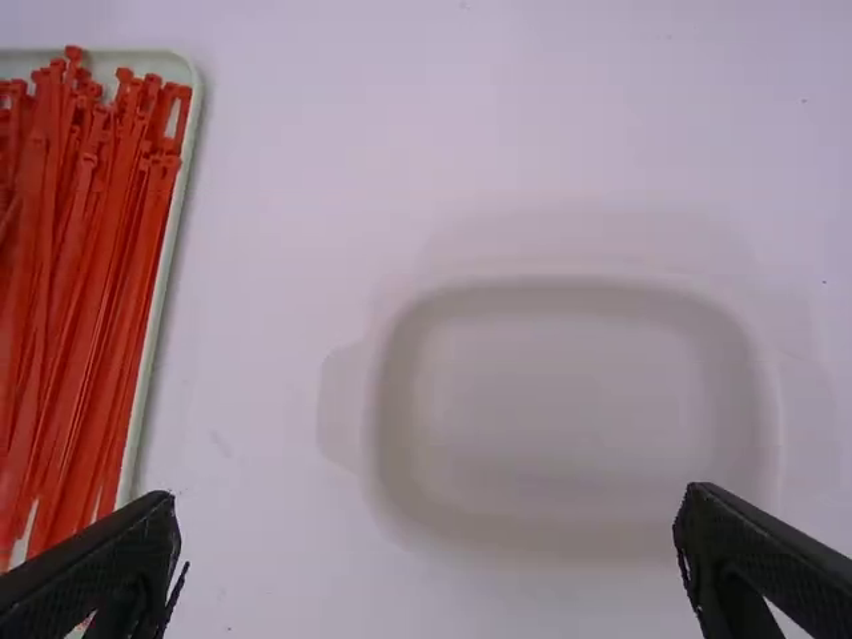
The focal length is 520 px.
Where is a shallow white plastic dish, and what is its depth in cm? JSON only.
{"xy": [549, 409], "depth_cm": 28.4}
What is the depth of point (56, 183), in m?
0.340
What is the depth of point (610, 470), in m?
0.275
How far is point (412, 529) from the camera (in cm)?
28.6
